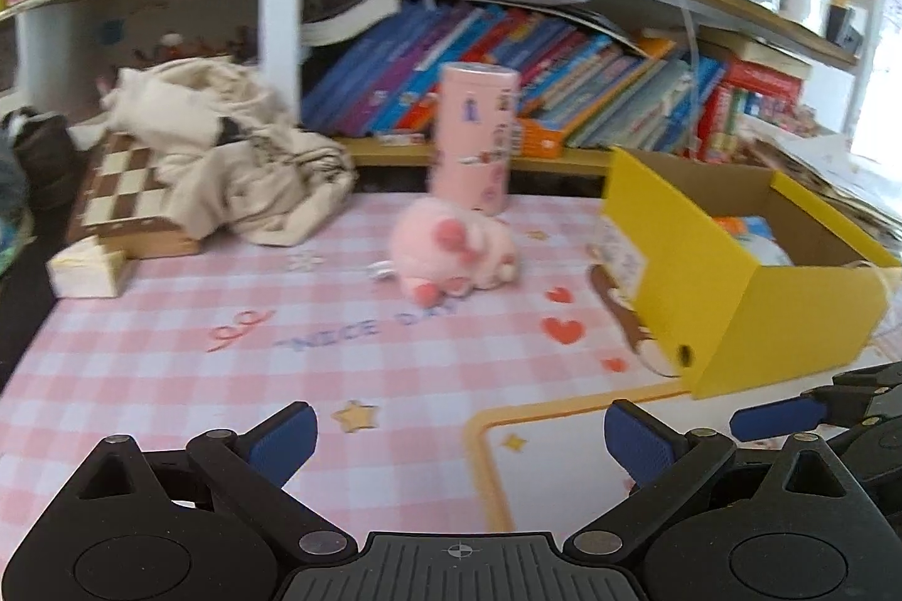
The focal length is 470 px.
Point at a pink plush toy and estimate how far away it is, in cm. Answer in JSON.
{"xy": [445, 248], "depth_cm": 34.6}
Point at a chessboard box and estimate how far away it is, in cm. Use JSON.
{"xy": [120, 200], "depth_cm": 36.3}
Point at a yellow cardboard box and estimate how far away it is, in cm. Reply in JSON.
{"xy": [734, 322], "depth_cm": 27.2}
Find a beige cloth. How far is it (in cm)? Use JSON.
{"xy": [273, 183], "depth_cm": 42.3}
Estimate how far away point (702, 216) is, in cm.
29.8
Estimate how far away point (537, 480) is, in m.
0.252
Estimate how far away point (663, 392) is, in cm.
31.7
